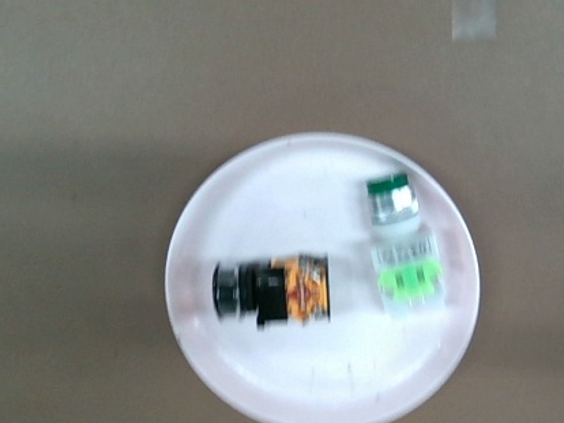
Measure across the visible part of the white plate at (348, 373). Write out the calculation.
Actual size: about 18.4 cm
Edge pixels: (166, 283), (478, 283)
Size in the image = 478 - 166 = 312 px
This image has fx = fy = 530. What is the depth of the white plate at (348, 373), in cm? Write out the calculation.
Distance = focal length * actual size / size in the image = 530 * 18.4 / 312 = 31.3 cm
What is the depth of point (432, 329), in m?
0.33
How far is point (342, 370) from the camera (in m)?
0.34
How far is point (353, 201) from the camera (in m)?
0.31
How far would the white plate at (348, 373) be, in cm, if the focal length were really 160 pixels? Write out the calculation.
Distance = focal length * actual size / size in the image = 160 * 18.4 / 312 = 9.4 cm
